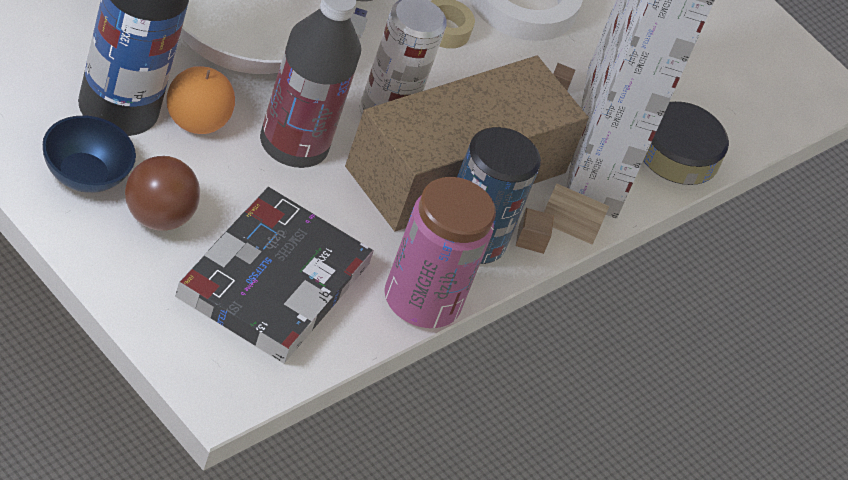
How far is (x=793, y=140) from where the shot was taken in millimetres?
2858

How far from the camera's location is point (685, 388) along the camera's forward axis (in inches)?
142.65

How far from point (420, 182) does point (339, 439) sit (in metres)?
0.886

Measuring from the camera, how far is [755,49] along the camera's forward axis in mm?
2934

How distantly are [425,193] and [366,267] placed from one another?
0.136 metres

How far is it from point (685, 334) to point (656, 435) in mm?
180

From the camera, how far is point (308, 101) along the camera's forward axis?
102.43 inches

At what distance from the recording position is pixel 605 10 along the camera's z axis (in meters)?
2.917

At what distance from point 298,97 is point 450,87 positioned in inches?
6.10

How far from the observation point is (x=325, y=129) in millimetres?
2637

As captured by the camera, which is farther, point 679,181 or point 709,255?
point 709,255

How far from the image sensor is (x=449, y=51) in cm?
282.0

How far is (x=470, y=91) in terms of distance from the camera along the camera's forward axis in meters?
2.674

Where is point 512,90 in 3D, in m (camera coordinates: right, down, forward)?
(0.083, -0.140, 2.689)

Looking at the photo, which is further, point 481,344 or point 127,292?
point 481,344

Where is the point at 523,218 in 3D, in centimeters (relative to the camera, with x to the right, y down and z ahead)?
(9.2, -2.0, 266.5)

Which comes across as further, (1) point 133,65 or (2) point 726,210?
(2) point 726,210
